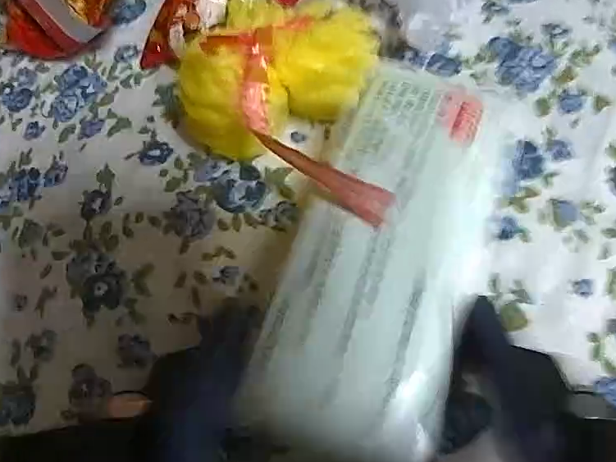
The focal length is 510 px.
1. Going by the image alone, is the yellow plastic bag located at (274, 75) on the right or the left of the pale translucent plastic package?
left
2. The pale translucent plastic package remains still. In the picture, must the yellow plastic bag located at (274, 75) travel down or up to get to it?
down
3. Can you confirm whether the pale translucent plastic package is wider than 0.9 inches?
Yes
